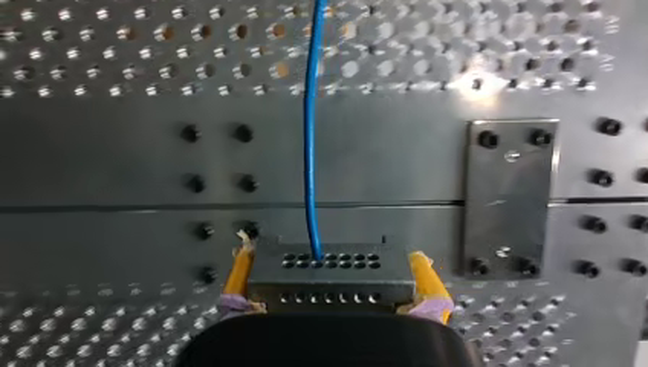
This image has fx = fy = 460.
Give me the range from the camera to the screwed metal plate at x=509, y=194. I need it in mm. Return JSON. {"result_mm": 274}
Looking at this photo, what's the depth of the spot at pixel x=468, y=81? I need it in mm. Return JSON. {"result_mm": 259}
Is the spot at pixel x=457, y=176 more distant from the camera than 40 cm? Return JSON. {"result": false}
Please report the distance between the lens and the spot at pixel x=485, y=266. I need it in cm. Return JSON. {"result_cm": 28.7}
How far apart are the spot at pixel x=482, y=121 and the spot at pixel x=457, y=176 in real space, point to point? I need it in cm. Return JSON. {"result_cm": 3.5}
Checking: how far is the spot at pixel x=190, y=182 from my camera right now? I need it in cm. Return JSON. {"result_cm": 27.3}
